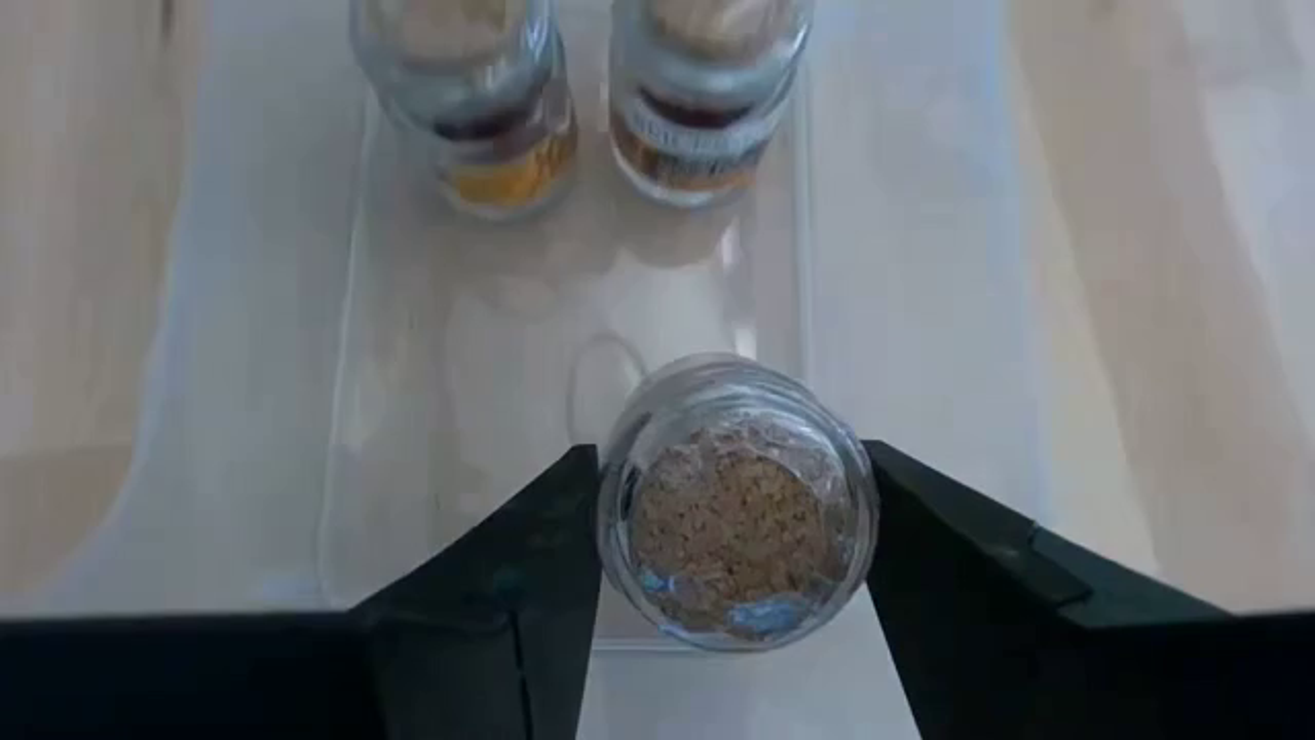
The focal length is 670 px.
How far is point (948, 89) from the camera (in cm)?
19.0
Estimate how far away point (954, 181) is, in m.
0.184
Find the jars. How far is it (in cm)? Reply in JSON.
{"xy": [463, 103], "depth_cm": 12.2}
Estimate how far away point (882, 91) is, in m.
0.189
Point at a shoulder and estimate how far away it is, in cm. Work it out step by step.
Position in the image: (619, 516)
Edges: (598, 502), (878, 502)
Size in the image = 878 - 598 = 280 px
True size ~ 3.8 cm
Depth = focal length * true size / size in the image = 670 * 3.8 / 280 = 9.1 cm
